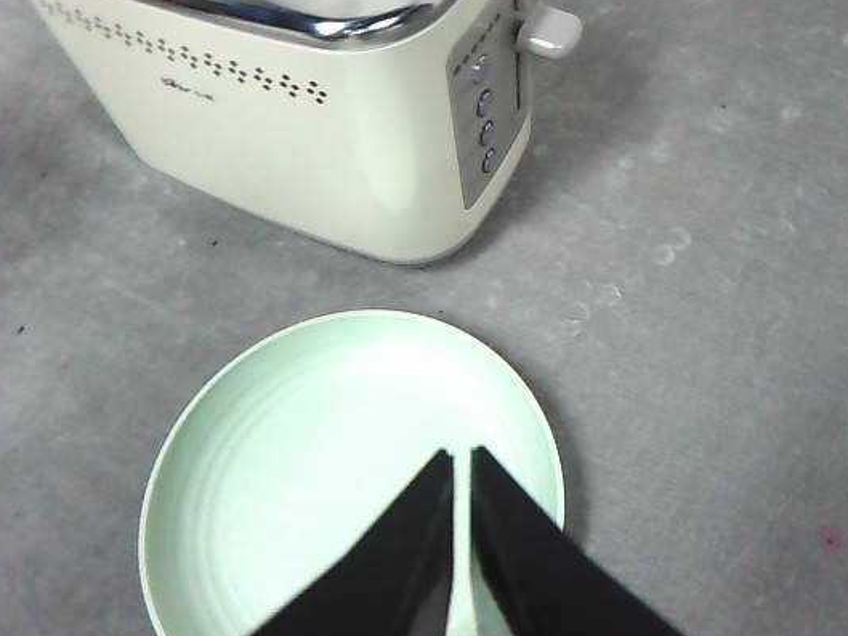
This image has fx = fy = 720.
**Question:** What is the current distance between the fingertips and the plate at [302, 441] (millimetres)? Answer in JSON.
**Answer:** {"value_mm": 276}

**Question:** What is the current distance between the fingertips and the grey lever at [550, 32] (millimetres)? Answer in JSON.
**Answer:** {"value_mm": 281}

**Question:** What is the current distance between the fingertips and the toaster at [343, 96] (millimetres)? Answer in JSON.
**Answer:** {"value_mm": 222}

